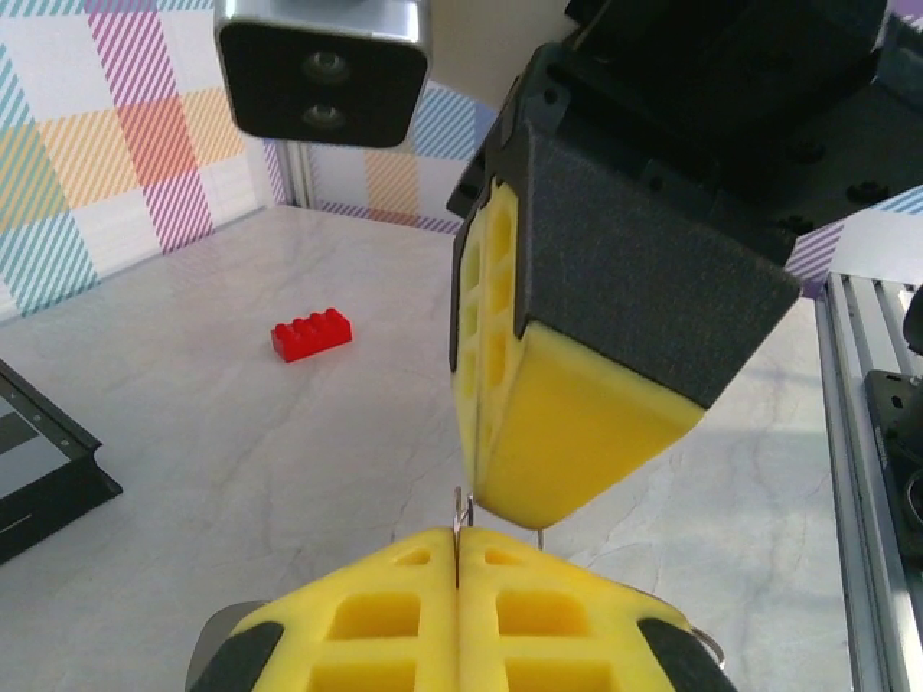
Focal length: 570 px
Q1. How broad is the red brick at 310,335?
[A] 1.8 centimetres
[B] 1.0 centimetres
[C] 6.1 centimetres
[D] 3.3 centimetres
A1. [D] 3.3 centimetres

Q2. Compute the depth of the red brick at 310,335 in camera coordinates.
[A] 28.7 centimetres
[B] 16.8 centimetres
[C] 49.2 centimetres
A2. [C] 49.2 centimetres

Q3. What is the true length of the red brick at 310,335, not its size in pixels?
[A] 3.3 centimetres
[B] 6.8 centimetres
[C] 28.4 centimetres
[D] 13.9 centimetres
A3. [B] 6.8 centimetres

